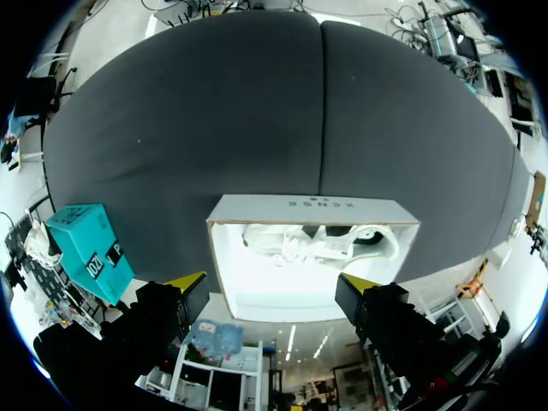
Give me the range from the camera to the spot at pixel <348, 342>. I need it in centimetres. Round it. ~235 centimetres
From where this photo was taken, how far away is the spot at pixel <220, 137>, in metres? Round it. ~0.30 metres
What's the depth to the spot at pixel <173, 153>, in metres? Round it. ~0.31 metres
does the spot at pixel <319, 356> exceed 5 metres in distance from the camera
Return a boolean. false
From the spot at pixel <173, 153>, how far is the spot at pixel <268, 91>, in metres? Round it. ~0.22 metres
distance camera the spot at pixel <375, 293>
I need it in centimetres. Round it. ~8 centimetres
